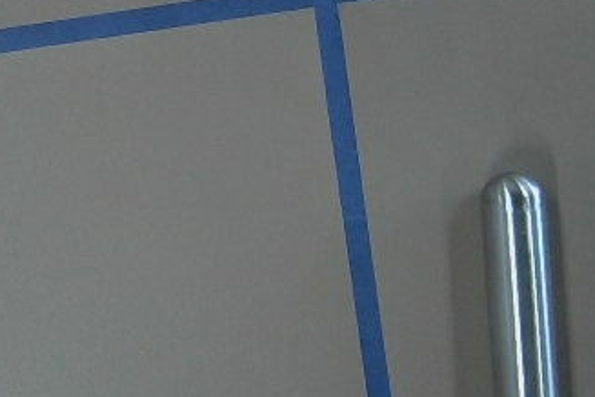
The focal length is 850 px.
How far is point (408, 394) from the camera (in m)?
0.355
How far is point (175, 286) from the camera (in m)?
0.355
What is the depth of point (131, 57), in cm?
35.0
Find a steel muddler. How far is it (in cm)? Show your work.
Pixel: (526, 374)
Edges: (497, 377), (560, 372)
Size in pixels = √((560 - 497)² + (377 - 372)²) = 63 px
Actual size ≈ 2.7 cm
Distance = focal length · actual size / size in pixels = 850 · 2.7 / 63 = 36.4 cm
